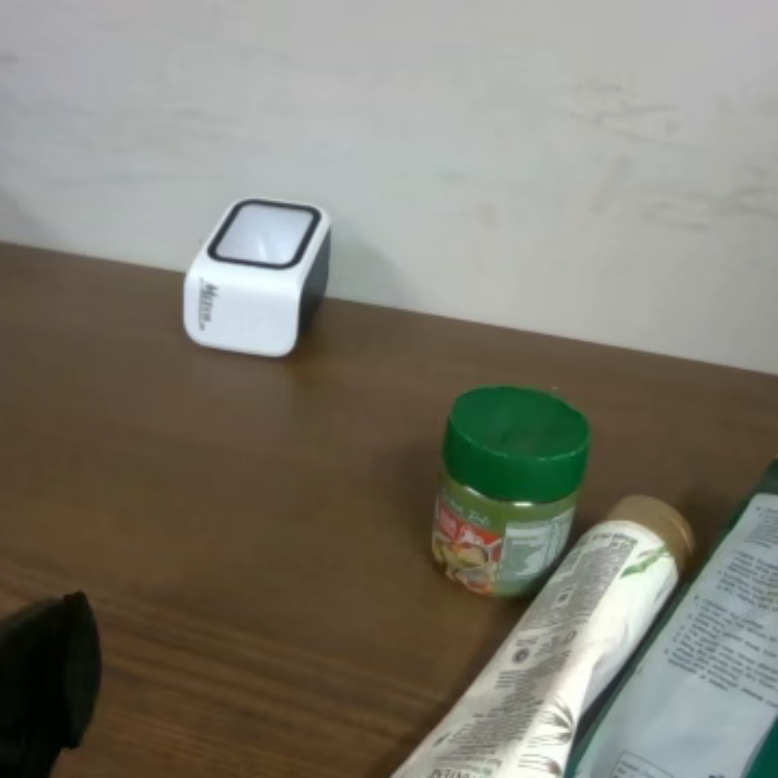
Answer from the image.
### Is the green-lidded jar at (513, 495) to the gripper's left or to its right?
right

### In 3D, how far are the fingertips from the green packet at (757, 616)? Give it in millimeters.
roughly 241 millimeters

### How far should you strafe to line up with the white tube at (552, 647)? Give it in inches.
right 1.9 inches

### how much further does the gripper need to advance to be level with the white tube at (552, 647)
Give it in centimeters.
roughly 13.3 centimeters

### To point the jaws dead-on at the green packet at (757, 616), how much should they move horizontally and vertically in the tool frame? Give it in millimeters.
right 134 millimeters / down 133 millimeters

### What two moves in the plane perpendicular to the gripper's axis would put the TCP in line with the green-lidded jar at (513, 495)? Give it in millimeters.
right 37 millimeters / down 100 millimeters

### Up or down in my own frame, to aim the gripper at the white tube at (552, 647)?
down

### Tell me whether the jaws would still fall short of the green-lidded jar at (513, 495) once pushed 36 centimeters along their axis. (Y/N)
N

